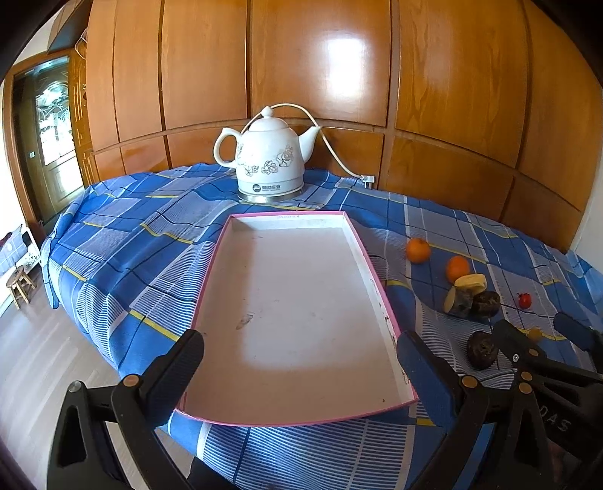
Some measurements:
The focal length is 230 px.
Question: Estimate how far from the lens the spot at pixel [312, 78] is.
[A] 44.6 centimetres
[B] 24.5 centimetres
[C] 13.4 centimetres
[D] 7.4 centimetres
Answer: A

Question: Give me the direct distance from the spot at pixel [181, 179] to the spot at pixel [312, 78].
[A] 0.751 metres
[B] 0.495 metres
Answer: B

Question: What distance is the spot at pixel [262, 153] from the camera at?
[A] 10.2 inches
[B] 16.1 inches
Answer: B

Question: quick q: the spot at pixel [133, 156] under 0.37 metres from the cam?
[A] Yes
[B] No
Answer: B

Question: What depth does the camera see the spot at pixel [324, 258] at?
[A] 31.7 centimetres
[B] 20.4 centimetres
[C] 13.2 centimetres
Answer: A

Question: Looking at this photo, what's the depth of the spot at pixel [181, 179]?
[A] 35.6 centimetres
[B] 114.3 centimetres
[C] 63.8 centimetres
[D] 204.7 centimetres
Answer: C

